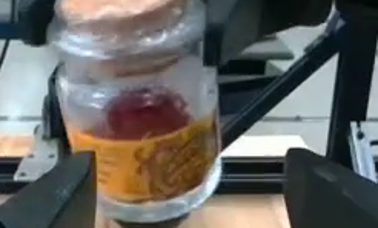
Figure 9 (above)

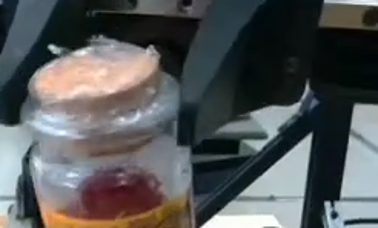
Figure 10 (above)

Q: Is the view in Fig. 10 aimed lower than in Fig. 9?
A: no
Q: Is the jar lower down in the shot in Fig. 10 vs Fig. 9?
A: yes
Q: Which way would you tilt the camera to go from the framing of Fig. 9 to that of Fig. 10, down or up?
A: up
